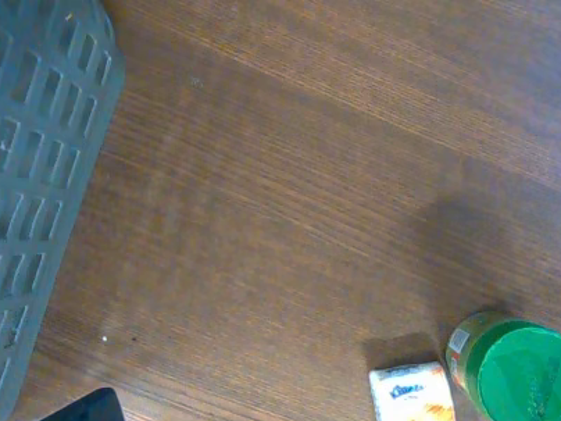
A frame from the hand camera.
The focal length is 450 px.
What's the spacing between the jaw tips and the dark grey basket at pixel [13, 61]?
A: 9.4 inches
B: 15.6 inches
C: 25.8 inches
Answer: A
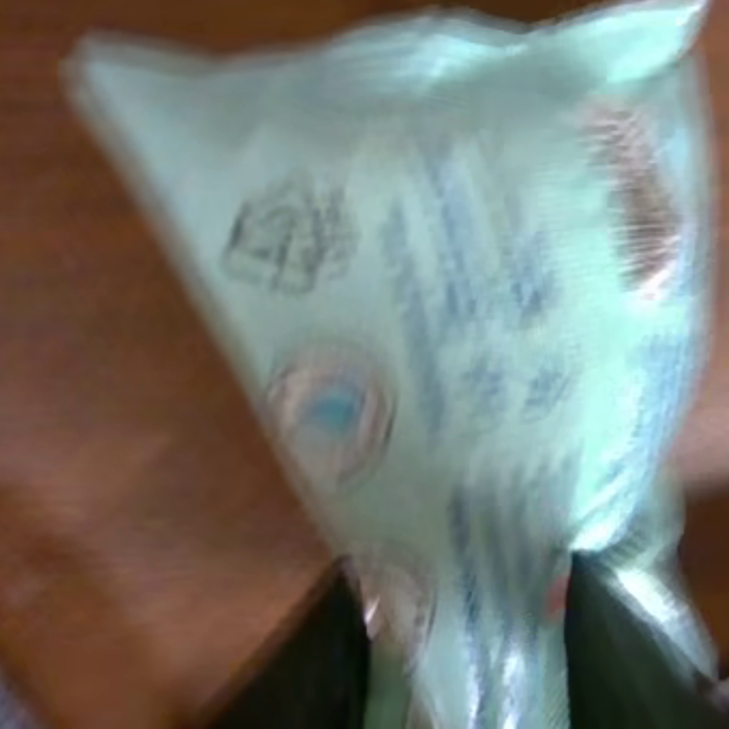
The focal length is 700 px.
What's the spacing between the jaw tips and the teal tissue pack?
A: 1.1 inches
B: 2.2 inches
C: 0.6 inches
Answer: B
